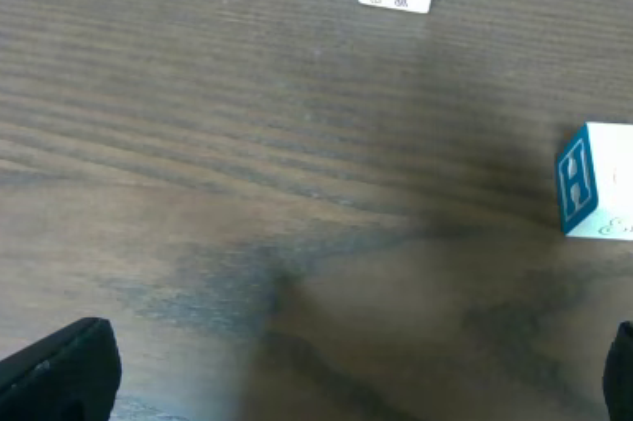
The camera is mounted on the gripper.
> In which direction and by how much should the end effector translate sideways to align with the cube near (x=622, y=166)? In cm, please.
8 to the right
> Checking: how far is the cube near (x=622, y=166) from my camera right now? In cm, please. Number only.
17
